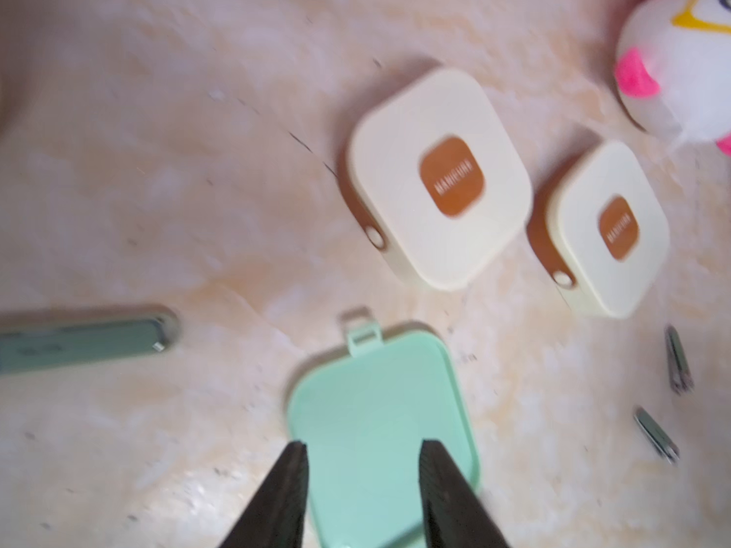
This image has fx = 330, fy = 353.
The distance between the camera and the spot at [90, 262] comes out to 149 mm.
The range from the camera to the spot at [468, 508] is 69 mm.
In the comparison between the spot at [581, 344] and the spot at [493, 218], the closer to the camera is the spot at [493, 218].
